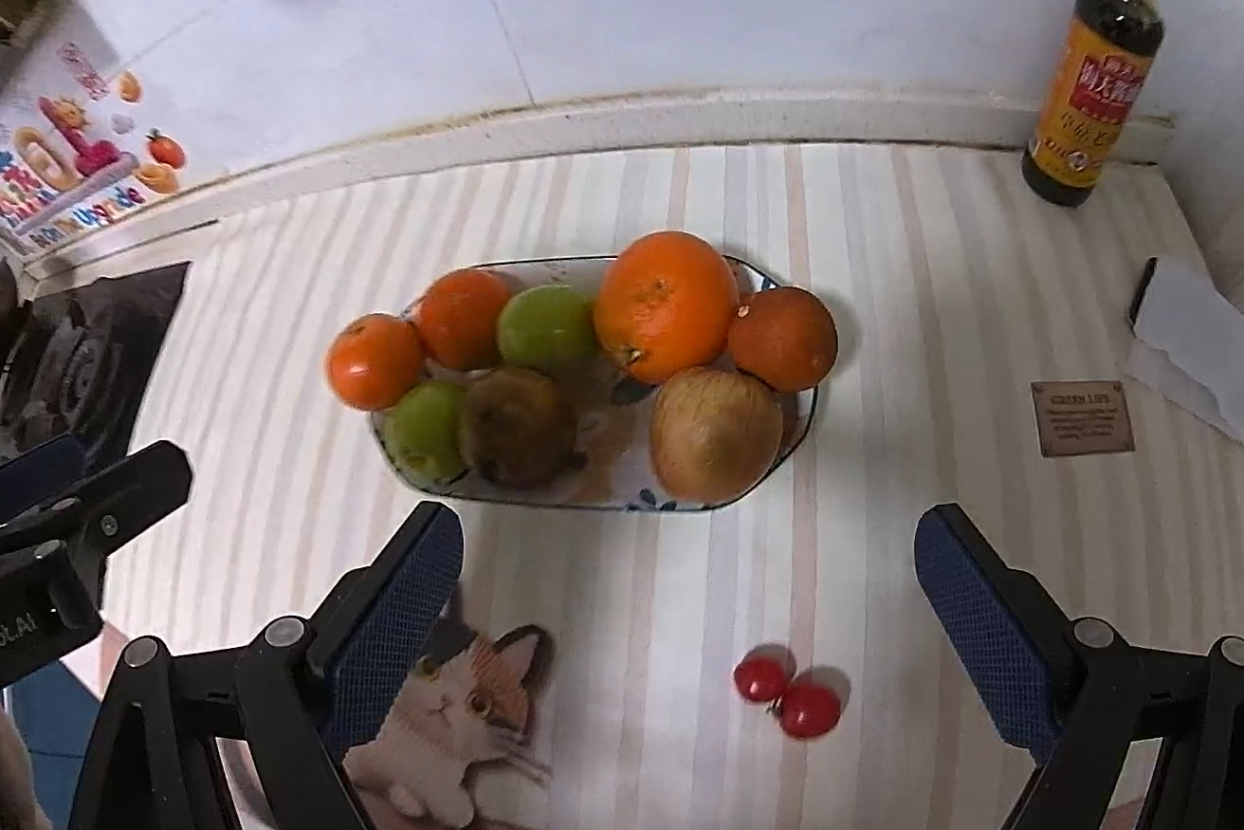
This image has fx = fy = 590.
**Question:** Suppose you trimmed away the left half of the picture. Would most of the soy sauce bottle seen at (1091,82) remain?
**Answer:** Yes

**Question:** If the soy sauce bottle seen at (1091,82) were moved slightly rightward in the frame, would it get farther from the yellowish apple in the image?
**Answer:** Yes

